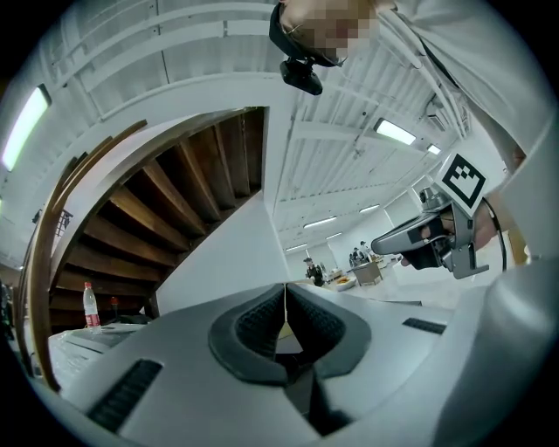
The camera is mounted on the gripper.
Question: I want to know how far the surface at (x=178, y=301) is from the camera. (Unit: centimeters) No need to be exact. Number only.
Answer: 118

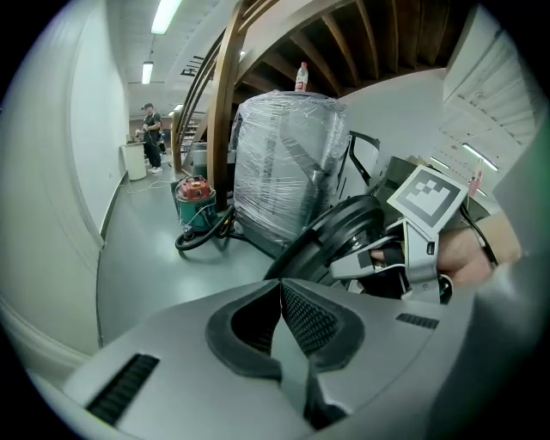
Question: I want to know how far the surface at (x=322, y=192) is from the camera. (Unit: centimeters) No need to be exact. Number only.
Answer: 70

